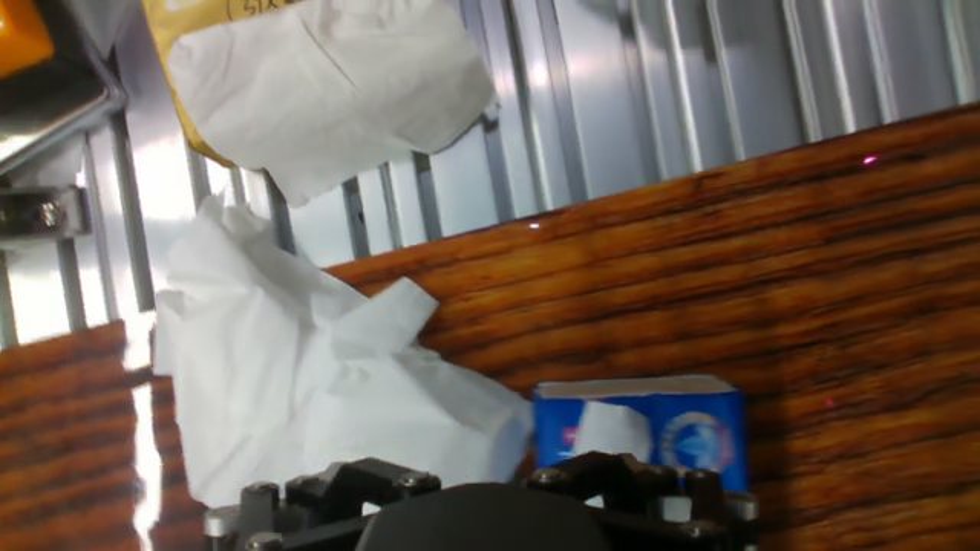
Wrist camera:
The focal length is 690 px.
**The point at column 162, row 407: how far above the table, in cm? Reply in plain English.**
Relative to the table, the height of the point at column 162, row 407 is 0.0 cm.

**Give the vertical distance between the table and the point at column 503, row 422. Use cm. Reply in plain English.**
Measured up from the table, the point at column 503, row 422 is at 3.0 cm.

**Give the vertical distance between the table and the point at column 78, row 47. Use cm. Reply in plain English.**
The point at column 78, row 47 is 1.9 cm above the table.

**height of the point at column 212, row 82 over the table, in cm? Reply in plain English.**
The point at column 212, row 82 is 6.1 cm above the table.

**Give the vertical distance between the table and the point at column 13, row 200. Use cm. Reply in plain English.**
Measured up from the table, the point at column 13, row 200 is at 2.2 cm.

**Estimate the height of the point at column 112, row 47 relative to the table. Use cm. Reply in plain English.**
The point at column 112, row 47 is 0.0 cm above the table.

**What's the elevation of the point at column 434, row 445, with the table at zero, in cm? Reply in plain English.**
Measured up from the table, the point at column 434, row 445 is at 3.6 cm.

